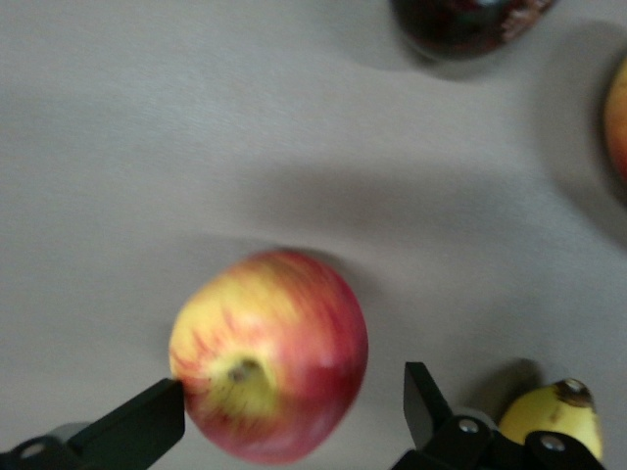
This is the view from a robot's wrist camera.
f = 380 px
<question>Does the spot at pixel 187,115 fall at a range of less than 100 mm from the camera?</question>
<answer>no</answer>
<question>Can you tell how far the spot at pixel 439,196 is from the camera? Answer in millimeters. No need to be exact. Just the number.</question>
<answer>173</answer>
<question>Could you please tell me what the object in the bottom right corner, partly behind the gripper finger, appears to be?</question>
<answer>The tip of a banana</answer>
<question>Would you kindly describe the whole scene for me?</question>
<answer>A red and yellow apple sits on a plain grey surface between two black gripper fingers, with a yellow fruit tip partly hidden behind the right one. At the top is a dark, shiny, rounded object, and another reddish-orange rounded item is cut off by the right edge.</answer>
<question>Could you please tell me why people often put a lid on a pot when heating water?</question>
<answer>A lid keeps the heat in, so the water boils sooner.</answer>
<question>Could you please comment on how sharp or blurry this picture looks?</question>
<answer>The picture is a little soft and blurry overall.</answer>
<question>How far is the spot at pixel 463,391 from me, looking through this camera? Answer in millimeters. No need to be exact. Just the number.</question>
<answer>191</answer>
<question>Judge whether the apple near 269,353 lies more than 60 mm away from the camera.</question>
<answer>yes</answer>
